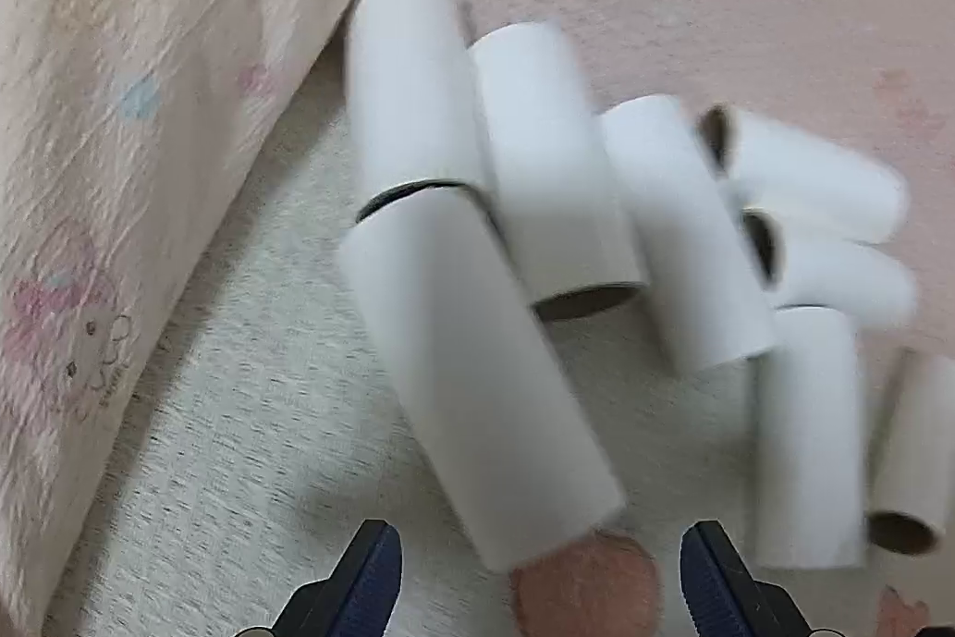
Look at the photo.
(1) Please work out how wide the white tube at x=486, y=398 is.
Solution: 4.4 cm.
